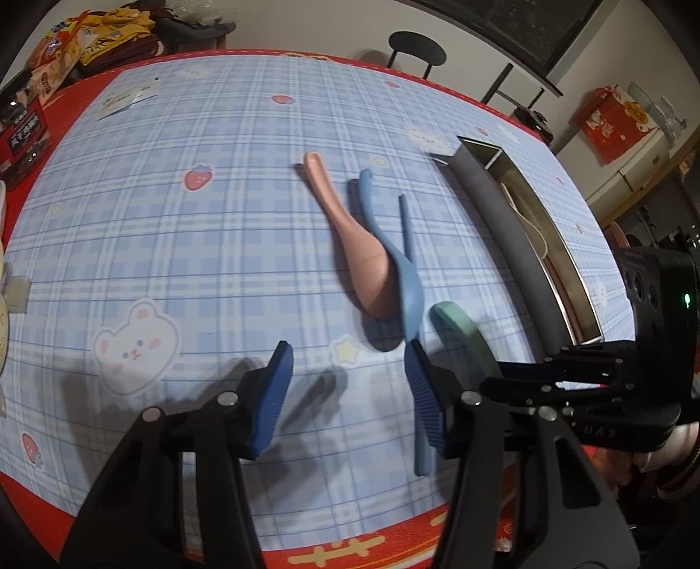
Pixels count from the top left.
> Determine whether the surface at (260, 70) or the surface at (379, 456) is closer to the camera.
The surface at (379, 456)
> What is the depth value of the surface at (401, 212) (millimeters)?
228 mm
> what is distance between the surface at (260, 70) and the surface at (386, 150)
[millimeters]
240 mm
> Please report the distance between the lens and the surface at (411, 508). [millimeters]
127 mm
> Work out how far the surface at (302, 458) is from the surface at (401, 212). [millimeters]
203 mm
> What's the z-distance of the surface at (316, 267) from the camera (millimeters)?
182 mm
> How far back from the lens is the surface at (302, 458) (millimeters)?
128 mm
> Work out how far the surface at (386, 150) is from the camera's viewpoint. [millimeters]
267 mm
